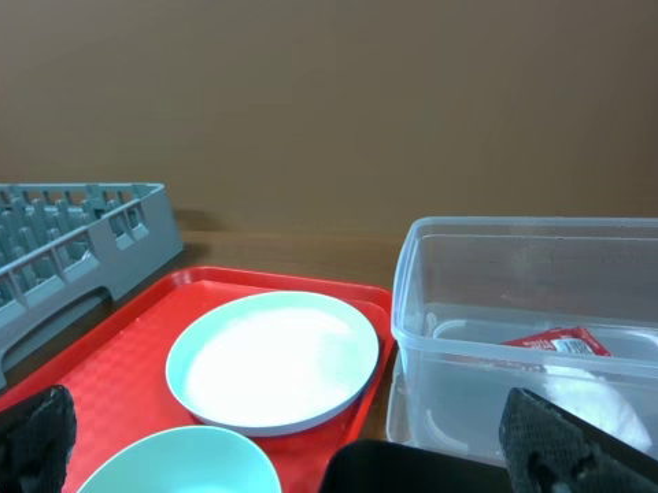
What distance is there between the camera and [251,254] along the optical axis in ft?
2.010

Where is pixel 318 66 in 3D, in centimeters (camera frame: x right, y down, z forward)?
(-1.4, -22.5, 55.5)

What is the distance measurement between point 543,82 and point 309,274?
0.337 meters

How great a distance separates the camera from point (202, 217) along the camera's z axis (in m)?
0.700

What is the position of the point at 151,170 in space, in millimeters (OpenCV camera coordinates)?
(-284, -122, 688)

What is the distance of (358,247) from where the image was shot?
60.2 centimetres

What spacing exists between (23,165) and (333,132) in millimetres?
586

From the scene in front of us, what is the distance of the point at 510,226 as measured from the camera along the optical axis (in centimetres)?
38.6

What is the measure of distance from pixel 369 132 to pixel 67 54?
47.6 cm

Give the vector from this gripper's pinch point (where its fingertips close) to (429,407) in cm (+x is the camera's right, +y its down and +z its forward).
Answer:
(7.1, 6.6, 19.0)

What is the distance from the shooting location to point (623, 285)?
38.4 cm

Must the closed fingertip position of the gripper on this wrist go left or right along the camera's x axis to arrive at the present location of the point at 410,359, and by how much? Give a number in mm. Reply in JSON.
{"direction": "right", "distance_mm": 56}

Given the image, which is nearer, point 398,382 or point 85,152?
point 398,382

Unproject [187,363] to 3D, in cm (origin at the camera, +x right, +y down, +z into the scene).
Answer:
(-12.8, 10.6, 39.1)

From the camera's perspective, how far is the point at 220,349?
415 millimetres

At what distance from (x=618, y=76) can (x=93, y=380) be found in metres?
0.603

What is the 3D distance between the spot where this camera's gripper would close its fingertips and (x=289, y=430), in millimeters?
243

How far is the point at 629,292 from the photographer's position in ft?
1.264

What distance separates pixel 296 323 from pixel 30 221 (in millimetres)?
484

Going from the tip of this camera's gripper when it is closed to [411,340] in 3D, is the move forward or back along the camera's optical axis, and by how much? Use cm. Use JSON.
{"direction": "forward", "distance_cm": 16.3}

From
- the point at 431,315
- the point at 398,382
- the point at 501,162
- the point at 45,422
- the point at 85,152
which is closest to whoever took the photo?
the point at 45,422

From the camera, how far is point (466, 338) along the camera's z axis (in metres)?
0.403

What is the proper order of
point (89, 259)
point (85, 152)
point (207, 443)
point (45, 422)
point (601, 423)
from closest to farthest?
1. point (45, 422)
2. point (601, 423)
3. point (207, 443)
4. point (89, 259)
5. point (85, 152)

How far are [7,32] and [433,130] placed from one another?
66.8 cm

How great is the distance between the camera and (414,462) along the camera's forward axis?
0.836 ft

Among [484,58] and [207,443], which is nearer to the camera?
[207,443]
